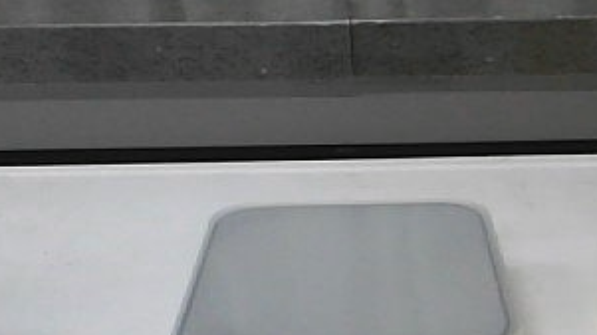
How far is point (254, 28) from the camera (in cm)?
62.6
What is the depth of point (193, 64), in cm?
63.3
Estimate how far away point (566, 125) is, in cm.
67.4
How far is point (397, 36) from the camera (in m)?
0.632
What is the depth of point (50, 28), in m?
0.626
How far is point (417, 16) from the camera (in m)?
0.630
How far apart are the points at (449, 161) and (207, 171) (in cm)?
16.0
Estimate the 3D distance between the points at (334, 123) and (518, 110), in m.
0.127
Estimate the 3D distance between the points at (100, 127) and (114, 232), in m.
0.140
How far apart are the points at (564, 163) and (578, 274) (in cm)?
16.0
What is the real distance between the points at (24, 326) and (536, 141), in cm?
35.8
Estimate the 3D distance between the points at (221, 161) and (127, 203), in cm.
8.0
